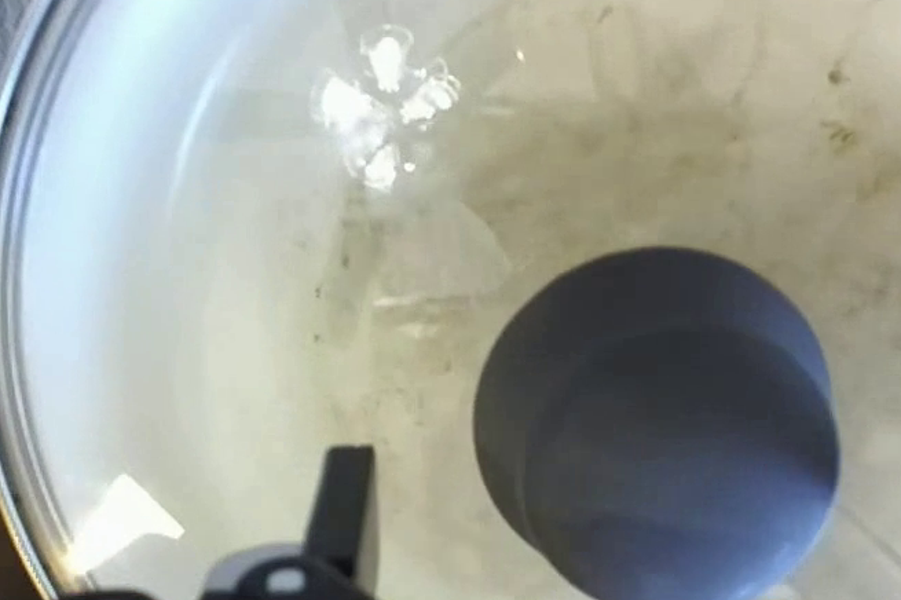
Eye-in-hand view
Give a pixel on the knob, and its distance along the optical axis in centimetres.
x=665, y=442, 16.2cm
